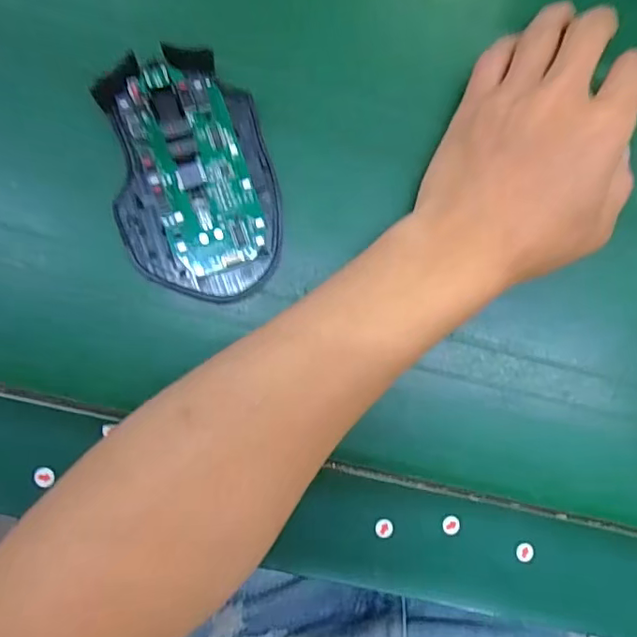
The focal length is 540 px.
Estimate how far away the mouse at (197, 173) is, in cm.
24.8
